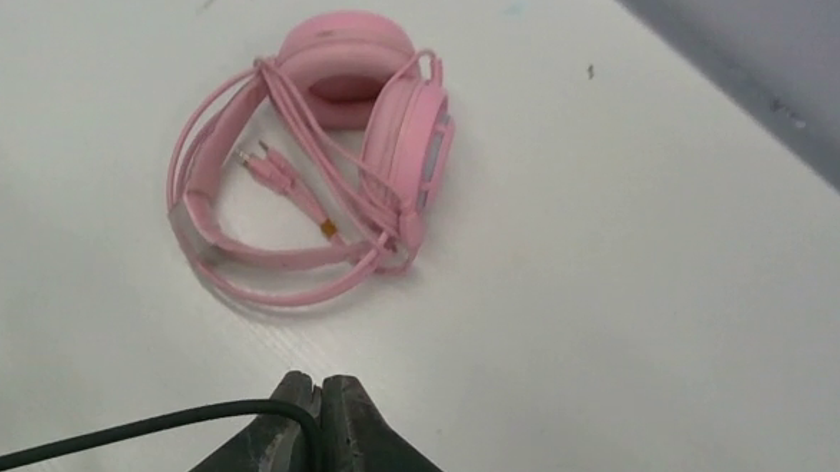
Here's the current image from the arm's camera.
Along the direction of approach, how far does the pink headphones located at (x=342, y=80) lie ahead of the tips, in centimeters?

30.9 centimeters more.

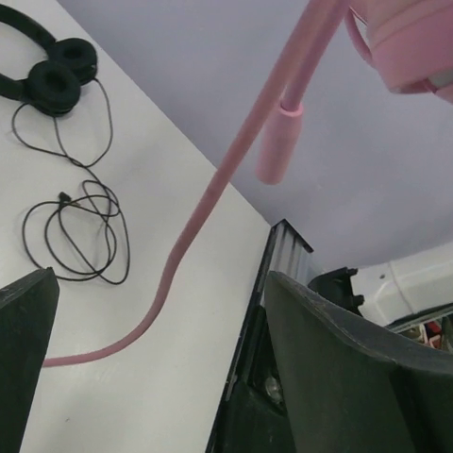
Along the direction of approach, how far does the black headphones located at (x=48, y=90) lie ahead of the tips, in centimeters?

37.0 centimeters more.

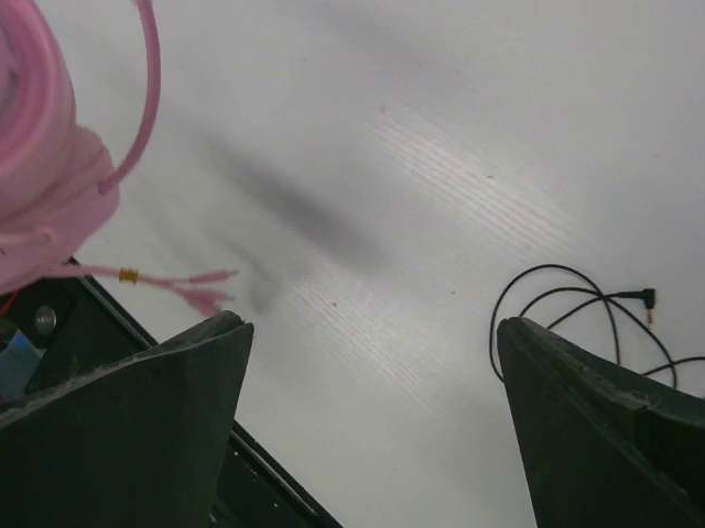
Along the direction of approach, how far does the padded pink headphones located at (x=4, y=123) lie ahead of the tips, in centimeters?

8.0 centimeters more.

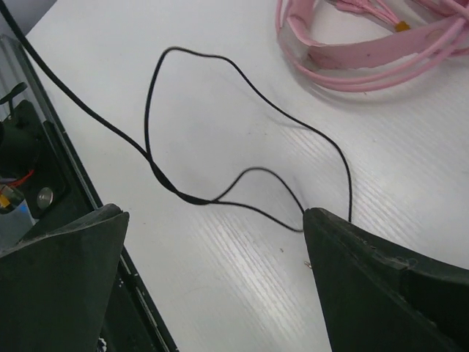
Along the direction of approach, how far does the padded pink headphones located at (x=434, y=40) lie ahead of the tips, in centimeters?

16.2 centimeters more.

